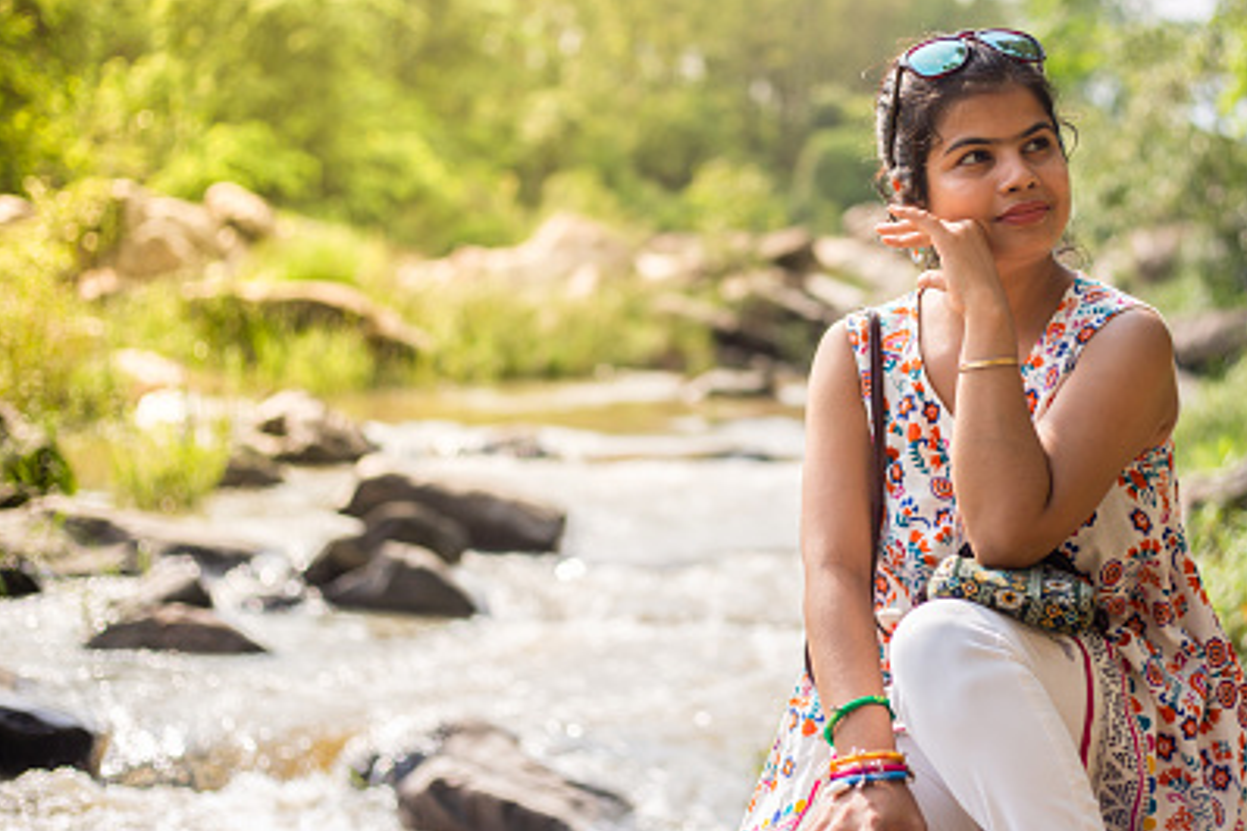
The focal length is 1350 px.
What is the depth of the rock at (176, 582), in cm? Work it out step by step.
Opposite edges: (130, 601), (213, 602)
Physical span: about 30.4 cm
Span in pixels = sqrt((213 - 130)^2 + (602 - 601)^2) = 83 px
Depth = focal length * physical span / span in pixels = 1350 * 30.4 / 83 = 494.5 cm
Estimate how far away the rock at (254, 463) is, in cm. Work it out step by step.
Opposite edges: (219, 477), (282, 477)
Physical span: about 34.9 cm
Span in pixels = 282 - 219 = 63 px
Depth = focal length * physical span / span in pixels = 1350 * 34.9 / 63 = 747.9 cm
